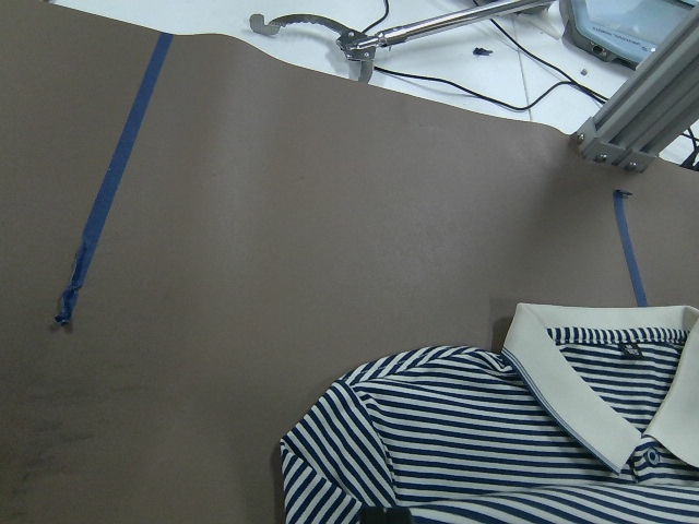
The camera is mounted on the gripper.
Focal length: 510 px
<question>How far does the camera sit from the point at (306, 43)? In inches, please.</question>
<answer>It's about 24.0 inches away.</answer>
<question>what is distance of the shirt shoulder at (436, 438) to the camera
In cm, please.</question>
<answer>I'd estimate 30.1 centimetres.</answer>
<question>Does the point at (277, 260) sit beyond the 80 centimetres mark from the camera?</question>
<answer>no</answer>
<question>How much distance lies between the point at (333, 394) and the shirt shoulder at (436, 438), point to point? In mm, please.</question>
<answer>About 67 millimetres apart.</answer>
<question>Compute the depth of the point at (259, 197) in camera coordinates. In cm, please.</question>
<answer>Estimated at 35.4 centimetres.</answer>
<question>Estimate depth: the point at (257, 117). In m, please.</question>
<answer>Its depth is about 0.388 metres.</answer>
